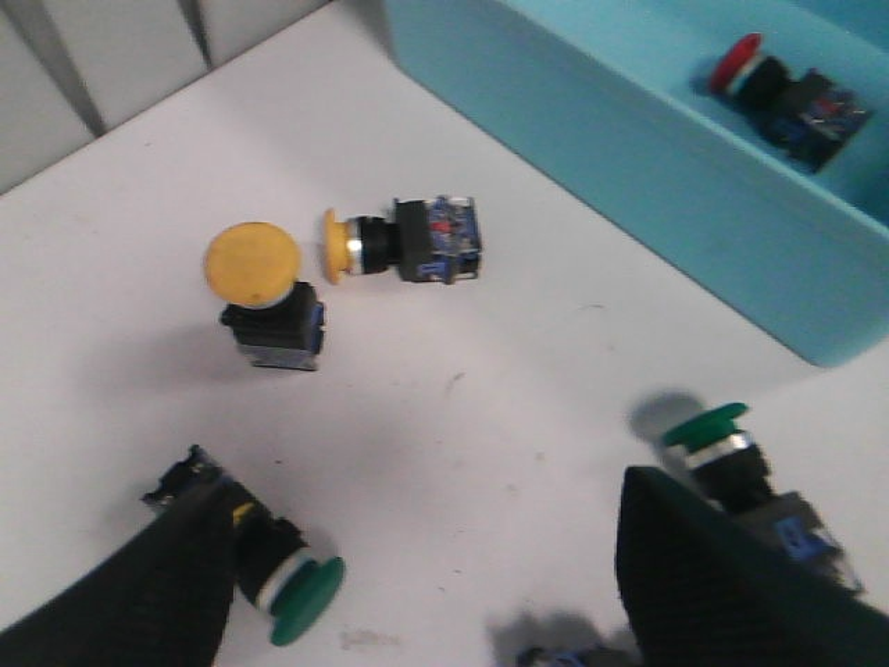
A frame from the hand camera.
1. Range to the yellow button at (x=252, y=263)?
about 26.6 cm
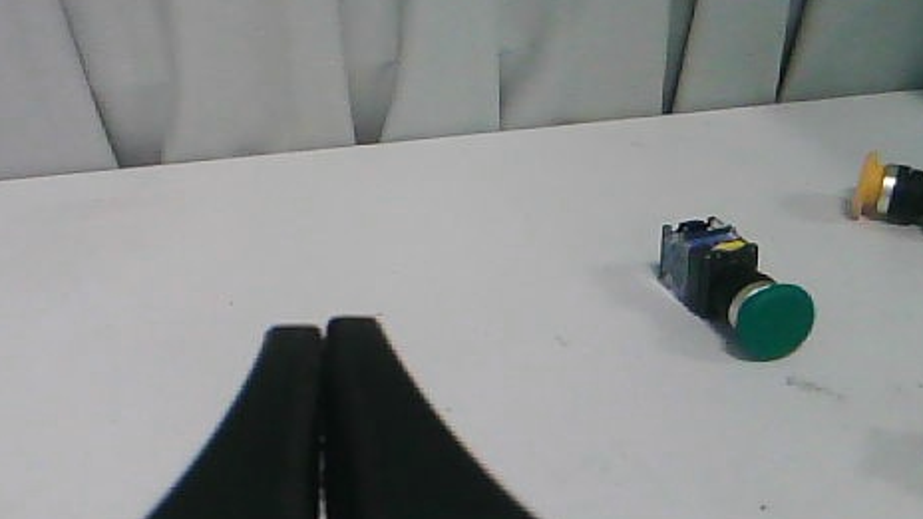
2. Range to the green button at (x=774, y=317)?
about 43.5 cm
